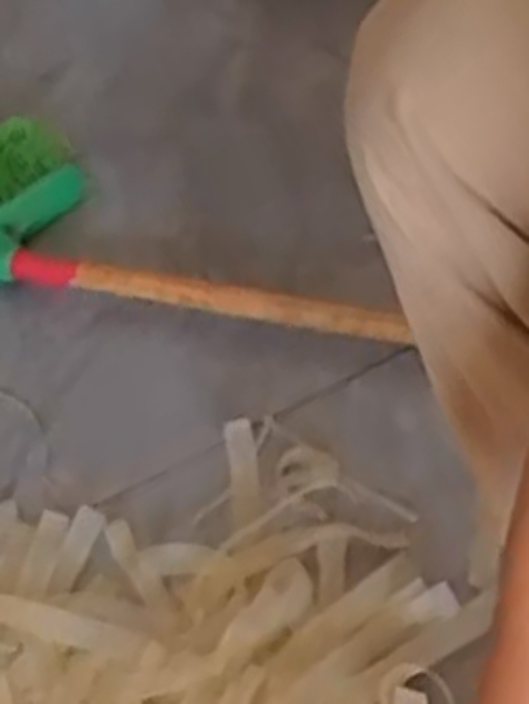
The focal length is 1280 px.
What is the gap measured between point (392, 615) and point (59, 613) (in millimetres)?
186

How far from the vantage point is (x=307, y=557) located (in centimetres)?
74.8

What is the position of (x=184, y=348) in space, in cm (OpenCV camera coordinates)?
(-5.6, -0.2, 89.5)

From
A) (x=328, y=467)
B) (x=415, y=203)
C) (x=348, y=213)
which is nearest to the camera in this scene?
(x=415, y=203)

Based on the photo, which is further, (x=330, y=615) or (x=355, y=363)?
(x=355, y=363)

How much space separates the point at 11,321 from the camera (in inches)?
35.84

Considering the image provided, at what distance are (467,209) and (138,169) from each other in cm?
69.1

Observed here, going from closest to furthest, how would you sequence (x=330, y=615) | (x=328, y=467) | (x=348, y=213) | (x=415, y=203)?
(x=415, y=203), (x=330, y=615), (x=328, y=467), (x=348, y=213)

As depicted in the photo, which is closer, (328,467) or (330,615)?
(330,615)

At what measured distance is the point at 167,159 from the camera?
3.487 ft

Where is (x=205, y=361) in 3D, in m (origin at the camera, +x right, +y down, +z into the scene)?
(-0.042, 0.006, 0.889)

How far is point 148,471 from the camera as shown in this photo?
0.82 metres

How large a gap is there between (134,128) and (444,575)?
50.7 centimetres

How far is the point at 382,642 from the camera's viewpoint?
0.70 meters

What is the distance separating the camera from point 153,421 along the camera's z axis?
85.1 cm

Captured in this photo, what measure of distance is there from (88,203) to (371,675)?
0.48 m

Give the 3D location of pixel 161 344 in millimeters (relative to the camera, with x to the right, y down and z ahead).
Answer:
(-73, -5, 900)

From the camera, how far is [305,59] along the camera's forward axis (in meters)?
1.14

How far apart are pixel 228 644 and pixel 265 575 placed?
0.204 ft

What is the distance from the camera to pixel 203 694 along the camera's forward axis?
0.67m

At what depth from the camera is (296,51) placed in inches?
45.17

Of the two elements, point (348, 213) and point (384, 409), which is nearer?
point (384, 409)

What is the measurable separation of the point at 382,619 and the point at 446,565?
66 millimetres
